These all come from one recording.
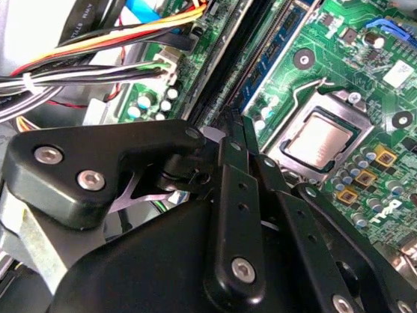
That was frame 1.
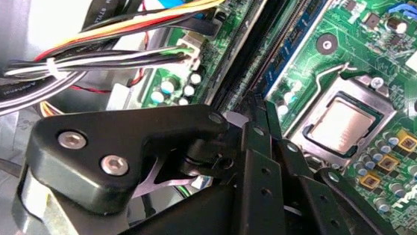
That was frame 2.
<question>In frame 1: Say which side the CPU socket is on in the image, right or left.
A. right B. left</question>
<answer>A.</answer>
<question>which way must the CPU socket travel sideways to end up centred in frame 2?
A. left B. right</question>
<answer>A.</answer>
